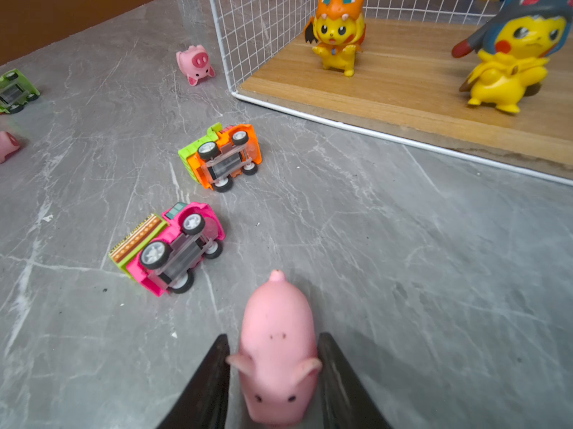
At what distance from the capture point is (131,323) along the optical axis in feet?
0.393

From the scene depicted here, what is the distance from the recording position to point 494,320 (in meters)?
0.113

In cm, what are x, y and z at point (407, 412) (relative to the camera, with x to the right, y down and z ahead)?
(4.5, 7.0, 9.7)

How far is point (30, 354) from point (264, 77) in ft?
0.808

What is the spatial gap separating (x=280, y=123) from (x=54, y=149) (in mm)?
212

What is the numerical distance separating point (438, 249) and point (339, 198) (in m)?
0.058

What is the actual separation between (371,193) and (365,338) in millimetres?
81

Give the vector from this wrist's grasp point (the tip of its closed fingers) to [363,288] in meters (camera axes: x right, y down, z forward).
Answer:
(0.044, -0.013, 0.028)

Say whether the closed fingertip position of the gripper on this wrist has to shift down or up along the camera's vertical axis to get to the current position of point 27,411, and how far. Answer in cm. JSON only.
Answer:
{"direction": "down", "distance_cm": 3.4}

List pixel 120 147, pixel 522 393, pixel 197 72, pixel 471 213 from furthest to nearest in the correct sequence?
pixel 197 72 > pixel 120 147 > pixel 471 213 > pixel 522 393

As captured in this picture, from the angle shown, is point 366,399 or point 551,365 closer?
point 366,399

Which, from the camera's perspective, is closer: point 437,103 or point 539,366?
point 539,366

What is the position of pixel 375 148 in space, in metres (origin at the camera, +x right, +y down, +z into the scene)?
(0.065, -0.046, 0.180)

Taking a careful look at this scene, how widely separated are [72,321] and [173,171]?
10.6 centimetres

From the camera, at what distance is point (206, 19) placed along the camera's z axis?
0.388m

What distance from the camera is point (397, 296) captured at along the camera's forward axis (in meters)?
0.121

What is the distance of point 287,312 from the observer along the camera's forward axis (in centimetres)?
9.2

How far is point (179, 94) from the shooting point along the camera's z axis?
0.250 metres

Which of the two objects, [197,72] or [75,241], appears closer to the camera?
[75,241]

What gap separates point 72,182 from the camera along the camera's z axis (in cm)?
18.4

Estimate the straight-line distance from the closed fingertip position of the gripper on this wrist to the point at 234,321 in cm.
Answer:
2.9

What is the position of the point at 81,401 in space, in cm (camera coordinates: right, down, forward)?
(-9.0, 7.7, 10.3)

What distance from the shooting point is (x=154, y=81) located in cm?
27.3

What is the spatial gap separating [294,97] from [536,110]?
6.62 inches

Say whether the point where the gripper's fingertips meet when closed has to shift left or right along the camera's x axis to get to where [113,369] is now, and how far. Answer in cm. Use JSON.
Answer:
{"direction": "left", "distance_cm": 7.4}

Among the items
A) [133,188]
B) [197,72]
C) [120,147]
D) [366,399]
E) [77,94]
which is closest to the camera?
[366,399]

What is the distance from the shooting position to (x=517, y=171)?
0.516 ft
